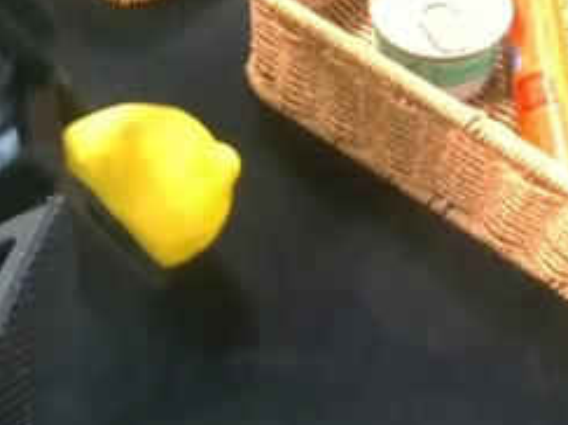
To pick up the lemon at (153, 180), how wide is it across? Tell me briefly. Around 6.5 cm across.
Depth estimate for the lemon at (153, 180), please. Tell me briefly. That's 27.5 cm.
